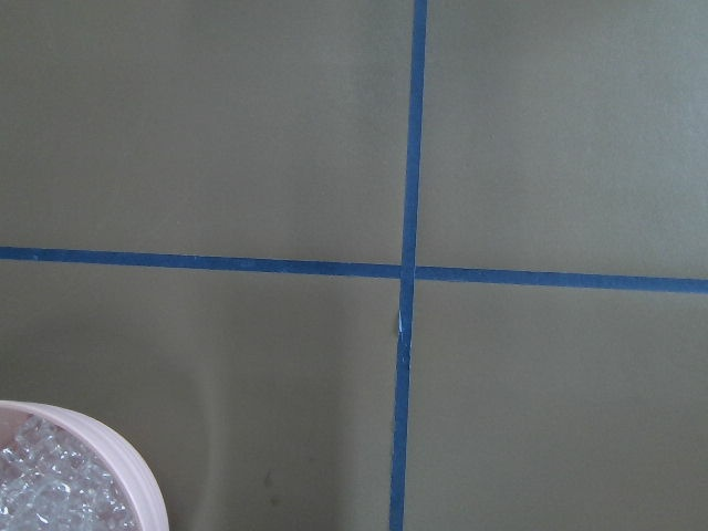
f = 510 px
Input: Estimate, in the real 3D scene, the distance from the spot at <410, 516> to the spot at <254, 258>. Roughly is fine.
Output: About 22 cm, straight-line.
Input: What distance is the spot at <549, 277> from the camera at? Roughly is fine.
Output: 38 cm, roughly.
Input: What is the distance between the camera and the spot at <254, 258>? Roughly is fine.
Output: 39 cm or so.
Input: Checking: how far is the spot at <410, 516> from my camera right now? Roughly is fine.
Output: It's 36 cm away.
